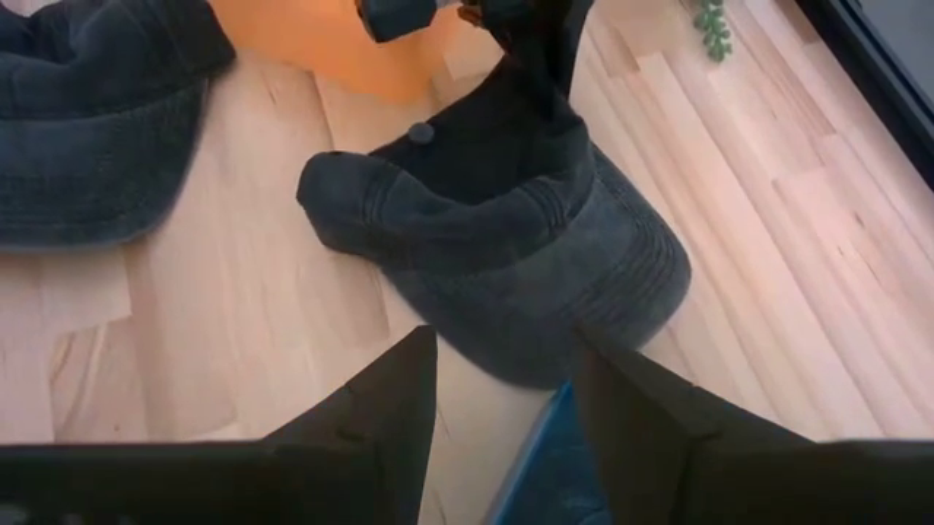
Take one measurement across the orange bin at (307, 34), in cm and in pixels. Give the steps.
Actual size ~ 15.2 cm
Opposite edges: (231, 40), (442, 56)
Size in pixels = sqrt((442 - 231)**2 + (56 - 40)**2) = 212 px
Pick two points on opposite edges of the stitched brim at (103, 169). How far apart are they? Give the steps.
Actual size ~ 7.5 cm
Opposite edges: (93, 117), (118, 241)
Size in pixels = sqrt((118 - 93)**2 + (241 - 117)**2) = 126 px
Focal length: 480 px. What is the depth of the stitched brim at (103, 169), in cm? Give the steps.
Depth = focal length * actual size / size in pixels = 480 * 7.5 / 126 = 28.6 cm
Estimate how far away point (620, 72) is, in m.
0.352
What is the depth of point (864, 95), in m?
0.357
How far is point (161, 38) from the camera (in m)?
0.289
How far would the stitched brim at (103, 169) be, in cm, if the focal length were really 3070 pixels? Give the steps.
Depth = focal length * actual size / size in pixels = 3070 * 7.5 / 126 = 182.7 cm
